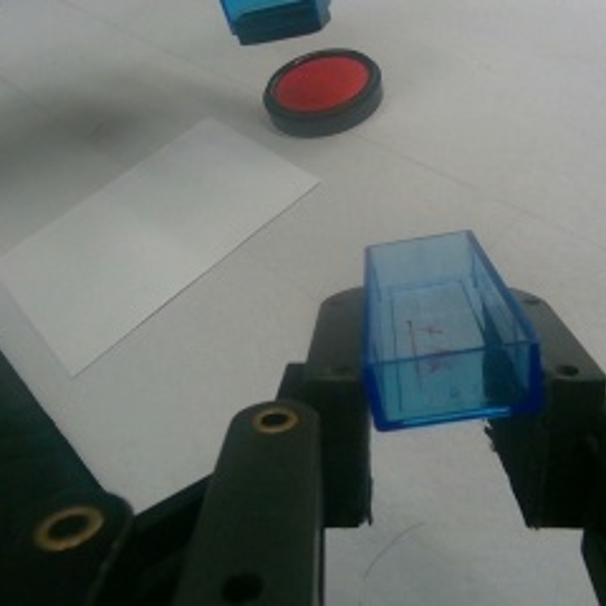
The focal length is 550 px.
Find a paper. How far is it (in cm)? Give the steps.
Pixel: (92, 273)
Endpoints: (30, 322), (254, 145)
Size in the image = sqrt((254 - 30)^2 + (322 - 145)^2) = 285 px
Physical size: about 14.5 cm
Distance from the camera = focal length * physical size / size in the image = 550 * 14.5 / 285 = 28.0 cm
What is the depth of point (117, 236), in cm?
28.3
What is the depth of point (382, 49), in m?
0.35
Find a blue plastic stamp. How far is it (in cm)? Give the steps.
Pixel: (450, 337)
Endpoints: (365, 338), (525, 318)
Size in the image = sqrt((525 - 365)^2 + (338 - 318)^2) = 161 px
Physical size: about 2.5 cm
Distance from the camera = focal length * physical size / size in the image = 550 * 2.5 / 161 = 8.5 cm
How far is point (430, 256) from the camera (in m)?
0.13
